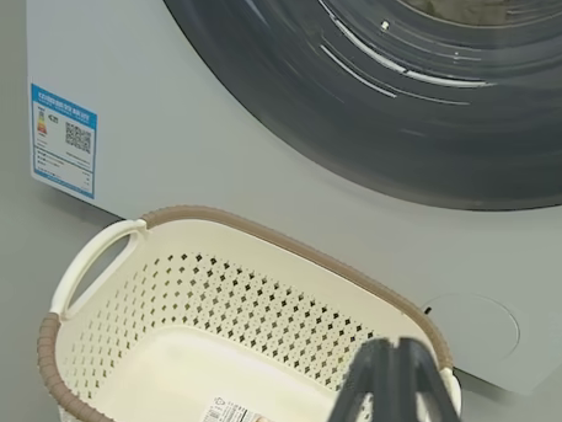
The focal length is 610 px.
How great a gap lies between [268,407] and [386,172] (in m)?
0.255

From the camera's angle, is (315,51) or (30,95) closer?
(315,51)

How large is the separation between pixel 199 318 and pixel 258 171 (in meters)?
0.155

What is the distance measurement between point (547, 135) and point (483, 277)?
0.578 feet

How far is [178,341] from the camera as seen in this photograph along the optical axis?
0.599m

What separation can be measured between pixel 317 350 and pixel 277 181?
0.167 meters

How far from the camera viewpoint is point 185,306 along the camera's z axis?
0.595 metres

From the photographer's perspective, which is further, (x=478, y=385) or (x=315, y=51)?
(x=478, y=385)

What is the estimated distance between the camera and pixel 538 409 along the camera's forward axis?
2.143 ft

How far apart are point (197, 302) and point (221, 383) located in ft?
0.265

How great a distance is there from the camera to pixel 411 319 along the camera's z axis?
51.5cm

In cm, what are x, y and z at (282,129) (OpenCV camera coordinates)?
(0.3, -6.3, 49.1)

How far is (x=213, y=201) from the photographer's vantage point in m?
0.612

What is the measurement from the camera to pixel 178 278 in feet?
1.886

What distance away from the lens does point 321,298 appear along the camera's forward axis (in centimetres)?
55.5

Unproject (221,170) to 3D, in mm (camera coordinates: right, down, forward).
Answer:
(-52, -36, 585)

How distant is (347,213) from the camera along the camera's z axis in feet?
1.841

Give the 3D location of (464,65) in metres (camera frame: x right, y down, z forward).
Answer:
(0.140, -0.112, 0.457)

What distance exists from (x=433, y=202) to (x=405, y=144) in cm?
5.4

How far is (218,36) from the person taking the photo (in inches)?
18.47
